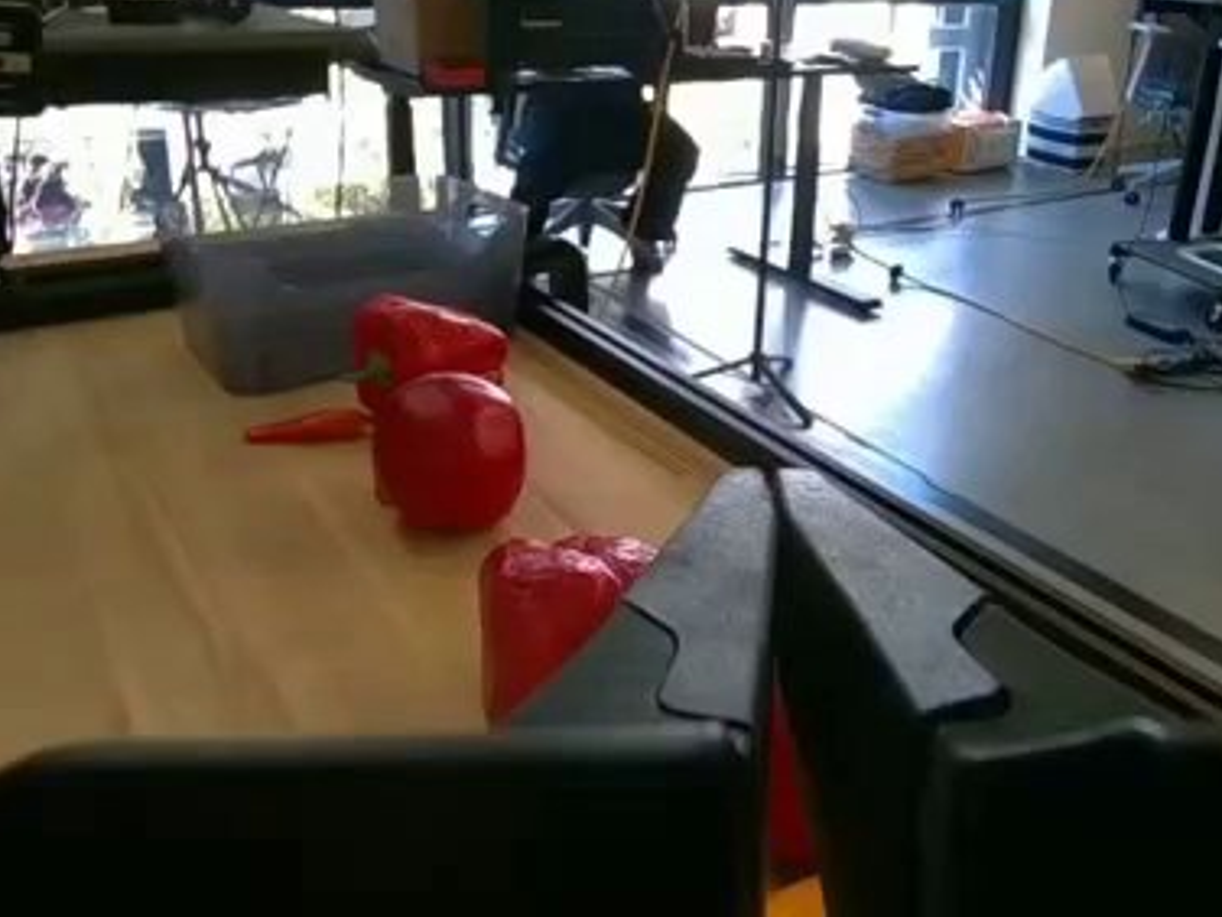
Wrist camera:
Is a small rightward camera yaw a good way to centre the red pepper located at (417, 336)?
no
Someone sees this photo directly on a screen. Which half, right or left, should they look at to find the red pepper located at (417, 336)?
left
